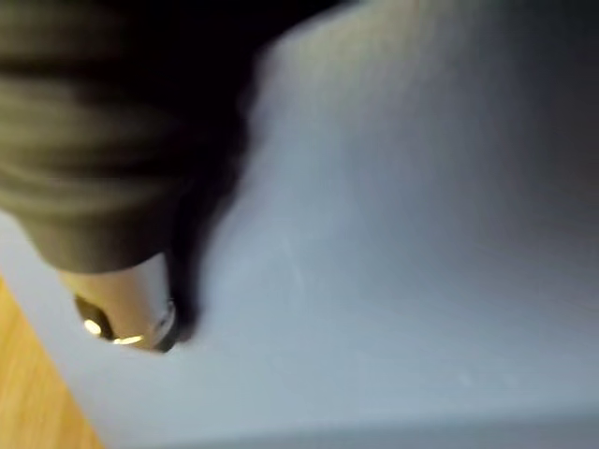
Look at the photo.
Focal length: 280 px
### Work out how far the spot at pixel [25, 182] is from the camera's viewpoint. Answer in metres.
0.059 metres

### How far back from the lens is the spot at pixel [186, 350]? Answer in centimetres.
15.6 centimetres

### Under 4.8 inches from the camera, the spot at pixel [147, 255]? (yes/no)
Yes

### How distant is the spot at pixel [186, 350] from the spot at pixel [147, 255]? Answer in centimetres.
9.3 centimetres

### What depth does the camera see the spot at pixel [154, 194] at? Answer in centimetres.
7.1 centimetres

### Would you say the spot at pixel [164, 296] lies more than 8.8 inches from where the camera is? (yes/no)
No

